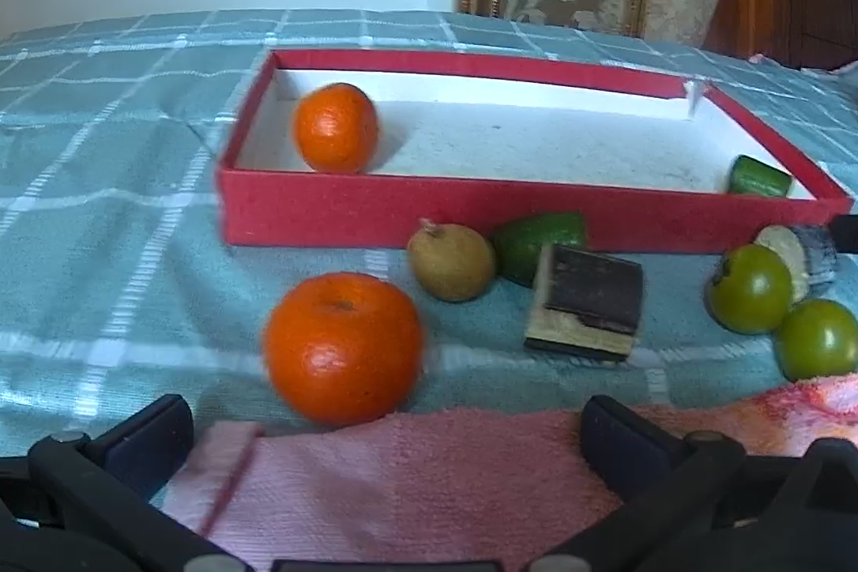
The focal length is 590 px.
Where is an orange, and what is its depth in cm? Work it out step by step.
Position in the image: (344, 341)
Opposite edges: (262, 349), (423, 349)
Size in pixels = 423 - 262 = 161 px
True size: about 4.3 cm
Depth = focal length * true size / size in pixels = 590 * 4.3 / 161 = 15.8 cm
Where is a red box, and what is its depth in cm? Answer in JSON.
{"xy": [489, 141], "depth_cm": 33.4}
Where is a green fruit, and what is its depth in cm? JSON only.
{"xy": [748, 291], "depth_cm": 19.0}
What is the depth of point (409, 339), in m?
0.156
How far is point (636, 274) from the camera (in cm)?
17.6
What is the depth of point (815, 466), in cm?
7.3
